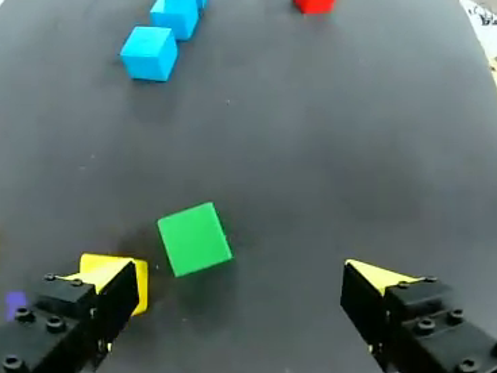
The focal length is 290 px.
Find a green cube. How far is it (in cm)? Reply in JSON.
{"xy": [193, 238], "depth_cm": 13.6}
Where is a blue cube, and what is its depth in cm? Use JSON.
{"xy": [149, 53], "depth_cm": 17.9}
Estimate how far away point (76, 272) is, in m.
0.152
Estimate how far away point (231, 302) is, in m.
0.150
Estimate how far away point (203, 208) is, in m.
0.141
